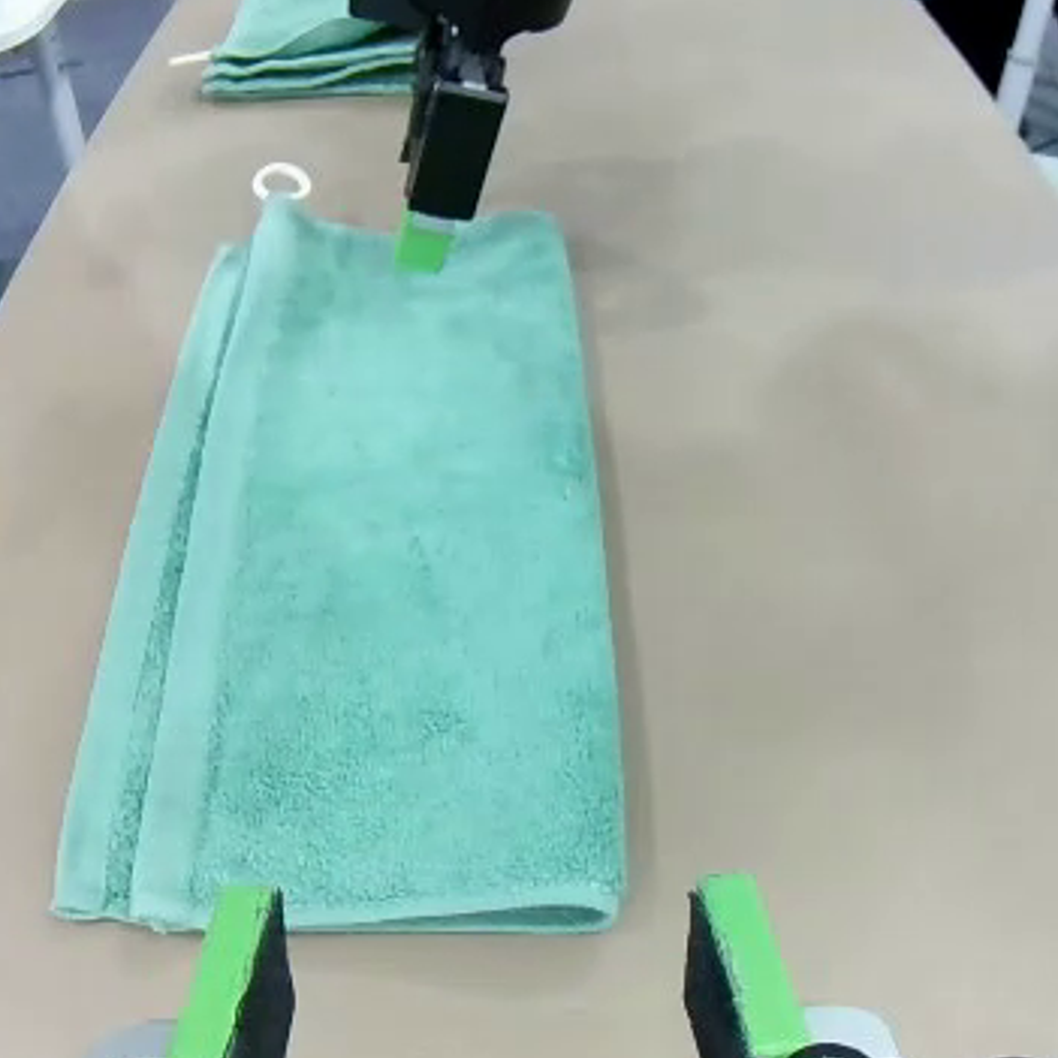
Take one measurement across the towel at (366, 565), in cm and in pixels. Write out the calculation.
Physical span: about 18.3 cm
Endpoints: (124, 562), (603, 569)
Span in pixels = sqrt((603 - 124)^2 + (569 - 562)^2) = 479 px
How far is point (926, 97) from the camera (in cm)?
63.6
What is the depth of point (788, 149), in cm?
58.4
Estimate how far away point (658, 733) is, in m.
0.362
